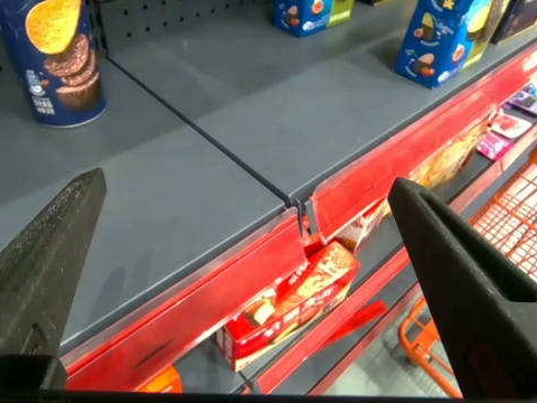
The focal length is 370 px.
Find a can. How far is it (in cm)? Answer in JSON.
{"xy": [45, 27], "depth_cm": 24.3}
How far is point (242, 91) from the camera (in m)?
0.329
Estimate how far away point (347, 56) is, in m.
0.386
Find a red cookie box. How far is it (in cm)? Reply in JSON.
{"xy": [313, 290], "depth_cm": 58.5}
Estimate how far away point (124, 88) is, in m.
0.325
